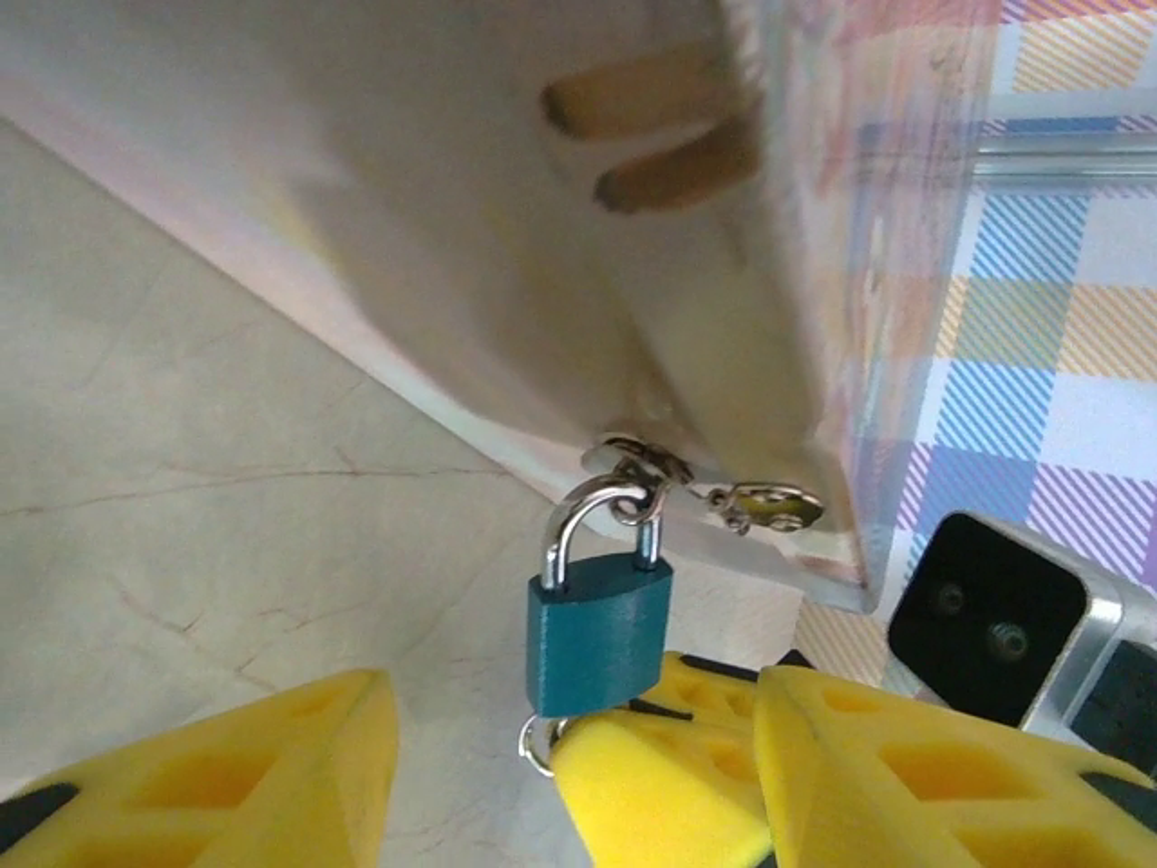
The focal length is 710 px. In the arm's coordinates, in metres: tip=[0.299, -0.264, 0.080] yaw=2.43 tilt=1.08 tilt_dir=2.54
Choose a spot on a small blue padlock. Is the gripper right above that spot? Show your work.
Small blue padlock: pixel (601, 633)
Where the gripper would land: (256, 588)
Error right in the picture ≈ 0.021 m
Error up in the picture ≈ -0.004 m
Picture right, in the arm's axes = (cos(yaw), sin(yaw)) = (cos(2.43), sin(2.43)) = (-0.757, 0.653)
Picture up, in the arm's axes = (-sin(yaw), cos(yaw)) = (-0.653, -0.757)
Move = error right × picture right + error up × picture up = 0.021 × (-0.757, 0.653) + (-0.004) × (-0.653, -0.757) = (-0.013, 0.017) m
Target = tip + move = (0.299, -0.264) + (-0.013, 0.017) = (0.286, -0.247) m
Distance to move = √((-0.013)² + 0.017²) = 0.021 m
Lined up (within 0.02 m)? 0.021 ≥ 0.02, so no
